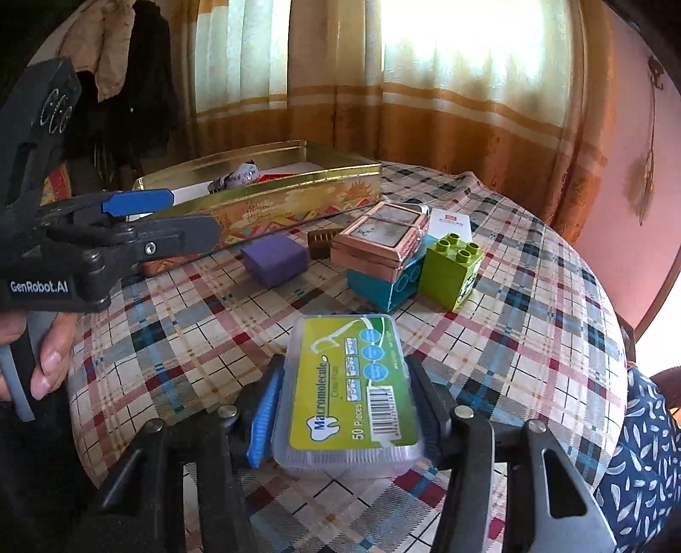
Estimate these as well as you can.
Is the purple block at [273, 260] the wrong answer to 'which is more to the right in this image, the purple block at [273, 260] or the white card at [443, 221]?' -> yes
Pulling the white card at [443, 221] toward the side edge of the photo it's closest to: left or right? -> right
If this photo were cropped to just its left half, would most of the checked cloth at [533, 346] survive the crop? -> no
